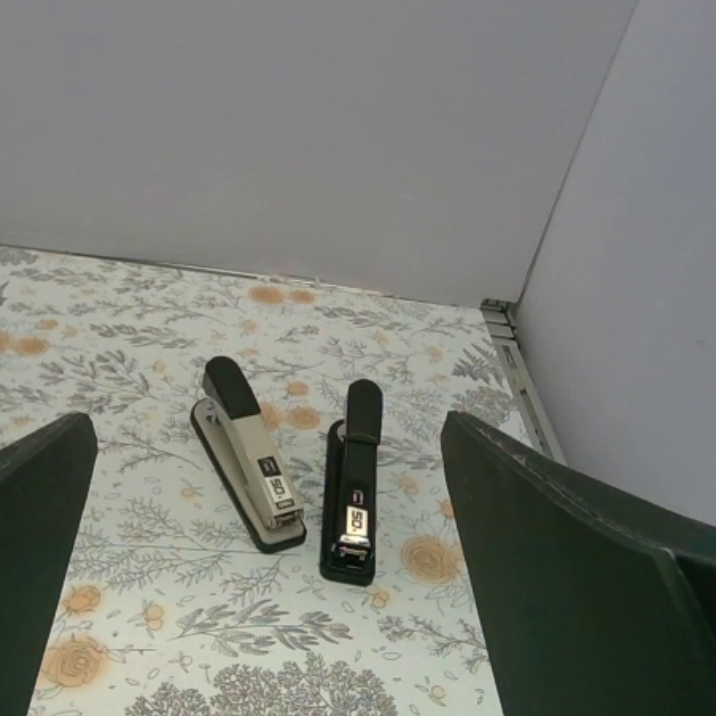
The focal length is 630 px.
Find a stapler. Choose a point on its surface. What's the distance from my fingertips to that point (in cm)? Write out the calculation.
Where the fingertips would meet: pixel (266, 426), depth ≈ 14.9 cm
Stapler: pixel (228, 422), depth ≈ 46.5 cm
Forward = object depth - fingertip depth = 46.5 - 14.9 = 31.6 cm
Right of the fingertips ≈ -3.2 cm
Down from the fingertips ≈ 3.8 cm
Total distance = √(forward² + right² + down²) = √(31.6² + (-3.2)² + 3.8²) = 32.0 cm
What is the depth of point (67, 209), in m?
0.731
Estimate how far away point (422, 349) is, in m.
0.653
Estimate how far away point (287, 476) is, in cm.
43.3
